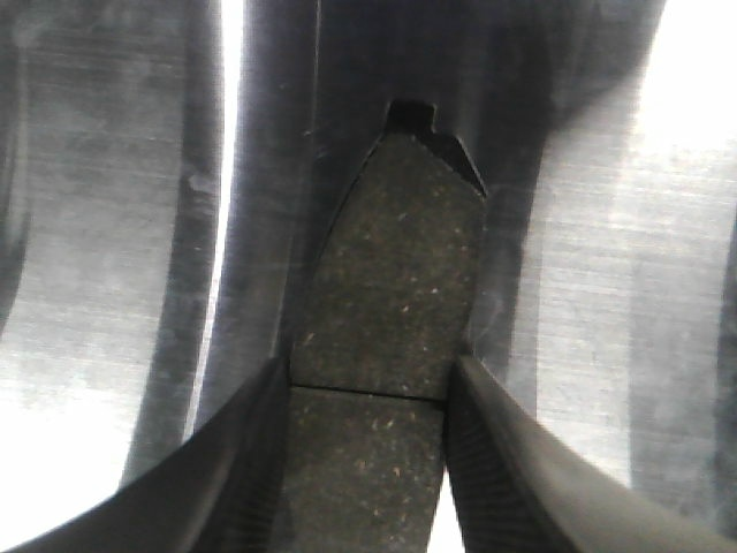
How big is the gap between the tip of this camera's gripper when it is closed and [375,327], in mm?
17

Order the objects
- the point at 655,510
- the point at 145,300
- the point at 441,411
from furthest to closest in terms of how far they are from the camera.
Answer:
the point at 145,300, the point at 441,411, the point at 655,510

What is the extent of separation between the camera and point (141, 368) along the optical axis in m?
0.138

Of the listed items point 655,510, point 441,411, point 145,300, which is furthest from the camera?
point 145,300

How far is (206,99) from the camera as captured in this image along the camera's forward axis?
0.129 meters

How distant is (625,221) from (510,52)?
4.5 centimetres

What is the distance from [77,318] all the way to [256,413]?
0.230 ft

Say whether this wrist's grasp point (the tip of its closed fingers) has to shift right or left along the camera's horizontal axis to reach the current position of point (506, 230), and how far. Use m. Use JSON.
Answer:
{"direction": "right", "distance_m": 0.031}

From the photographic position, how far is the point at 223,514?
67 mm

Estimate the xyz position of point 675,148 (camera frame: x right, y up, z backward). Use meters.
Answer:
(0.067, 0.024, -0.124)

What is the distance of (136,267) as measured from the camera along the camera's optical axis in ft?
0.442

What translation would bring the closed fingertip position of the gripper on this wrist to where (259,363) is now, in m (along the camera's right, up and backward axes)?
(-0.026, 0.005, -0.016)

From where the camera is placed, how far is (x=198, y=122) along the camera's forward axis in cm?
13.0

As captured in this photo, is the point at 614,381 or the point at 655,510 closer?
the point at 655,510

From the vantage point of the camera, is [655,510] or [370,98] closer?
[655,510]

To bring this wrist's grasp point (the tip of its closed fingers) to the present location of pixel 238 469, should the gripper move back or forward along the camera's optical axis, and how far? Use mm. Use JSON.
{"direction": "back", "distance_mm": 44}

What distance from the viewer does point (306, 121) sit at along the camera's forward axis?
0.128m

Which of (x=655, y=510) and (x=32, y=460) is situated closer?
(x=655, y=510)

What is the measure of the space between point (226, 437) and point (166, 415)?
63 millimetres

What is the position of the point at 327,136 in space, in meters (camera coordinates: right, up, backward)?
(-0.009, 0.028, -0.128)

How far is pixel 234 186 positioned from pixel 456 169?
5.2cm

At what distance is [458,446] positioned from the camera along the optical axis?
4.18 inches

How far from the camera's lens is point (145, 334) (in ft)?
0.449

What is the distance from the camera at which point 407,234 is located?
0.111m

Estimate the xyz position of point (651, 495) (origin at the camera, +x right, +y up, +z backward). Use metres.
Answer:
(0.066, -0.056, -0.134)

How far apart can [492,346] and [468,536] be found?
0.043 metres

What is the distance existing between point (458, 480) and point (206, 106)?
0.095 meters
